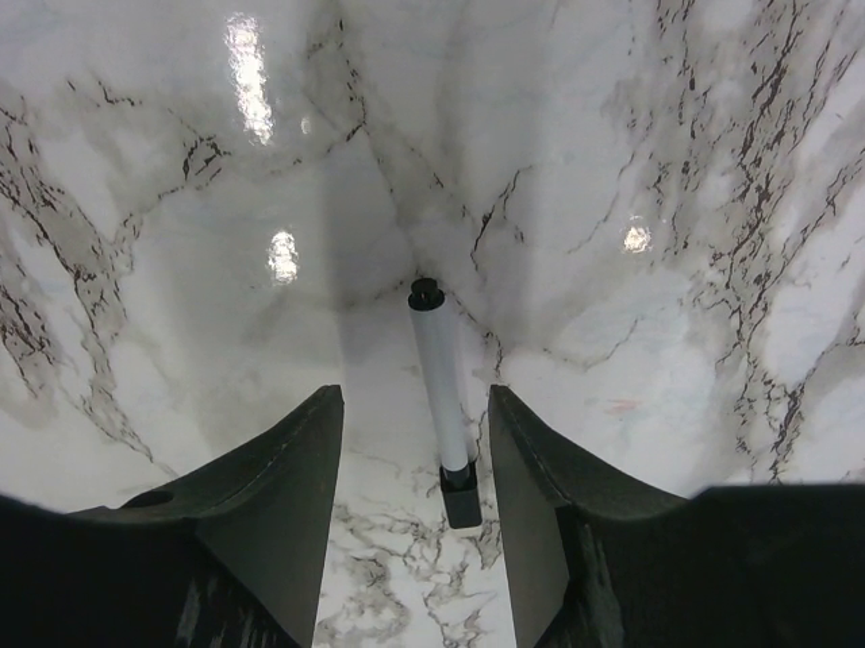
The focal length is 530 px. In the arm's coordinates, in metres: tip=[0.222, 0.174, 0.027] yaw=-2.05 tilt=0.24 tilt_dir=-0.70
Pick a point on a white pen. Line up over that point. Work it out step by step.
White pen: pixel (439, 377)
Spot straight below the gripper: (413, 361)
Offset right in the image ≈ 0.009 m
Offset up in the image ≈ -0.001 m
Image right, in the arm's axes = (cos(yaw), sin(yaw)) = (cos(-2.05), sin(-2.05)) = (-0.461, -0.887)
Image up, in the arm's axes = (-sin(yaw), cos(yaw)) = (0.887, -0.461)
Move = offset right × image right + offset up × image up = 0.009 × (-0.461, -0.887) + (-0.001) × (0.887, -0.461) = (-0.005, -0.008) m
New position = tip + move = (0.222, 0.174) + (-0.005, -0.008) = (0.217, 0.166) m
Distance to move = √((-0.005)² + (-0.008)²) = 0.009 m
Lined up to begin with (within 0.02 m)? 0.009 < 0.02, so yes
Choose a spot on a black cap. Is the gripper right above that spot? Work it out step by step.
Black cap: pixel (461, 497)
Spot straight below the gripper: (413, 361)
Offset right in the image ≈ 0.015 m
Offset up in the image ≈ -0.055 m
Image right, in the arm's axes = (cos(yaw), sin(yaw)) = (cos(-2.05), sin(-2.05)) = (-0.461, -0.887)
Image up, in the arm's axes = (-sin(yaw), cos(yaw)) = (0.887, -0.461)
Move = offset right × image right + offset up × image up = 0.015 × (-0.461, -0.887) + (-0.055) × (0.887, -0.461) = (-0.056, 0.012) m
New position = tip + move = (0.222, 0.174) + (-0.056, 0.012) = (0.166, 0.186) m
Distance to move = √((-0.056)² + 0.012²) = 0.057 m
Lined up (within 0.02 m)? 0.057 ≥ 0.02, so no
